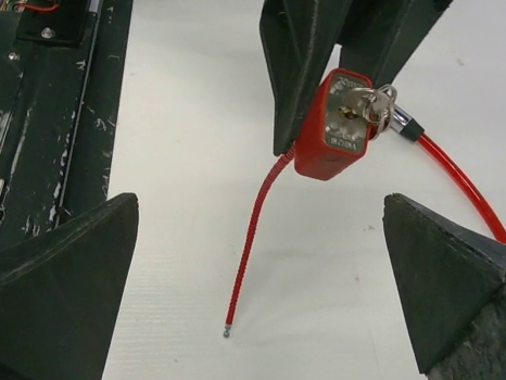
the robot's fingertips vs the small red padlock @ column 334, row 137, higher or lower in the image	Lower.
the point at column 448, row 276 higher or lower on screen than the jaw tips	Lower.
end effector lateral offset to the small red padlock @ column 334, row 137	2.5 cm to the right.
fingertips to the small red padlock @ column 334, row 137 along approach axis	1.5 cm.
